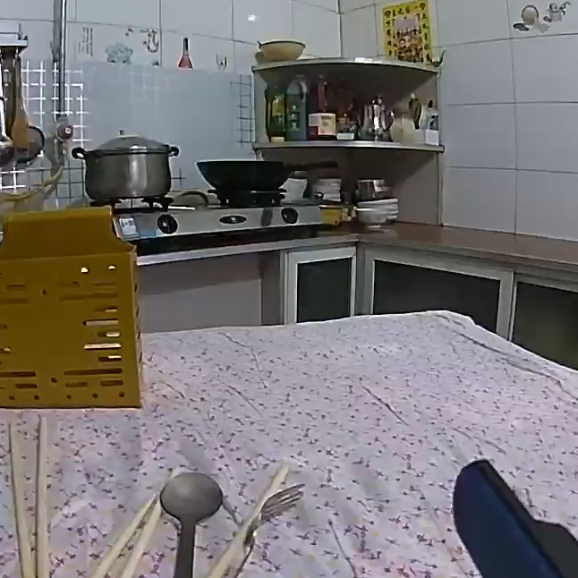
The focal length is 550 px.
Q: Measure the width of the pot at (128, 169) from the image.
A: 23.3 cm.
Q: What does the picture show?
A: A kitchen with a floral-covered table holding chopsticks, a spoon, a fork and a yellow slotted holder, with a pot and a wok on a gas stove behind.
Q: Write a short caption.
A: Utensils and a yellow slotted holder on a floral tablecloth in a tiled kitchen.
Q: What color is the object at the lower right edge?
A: Dark blue and black
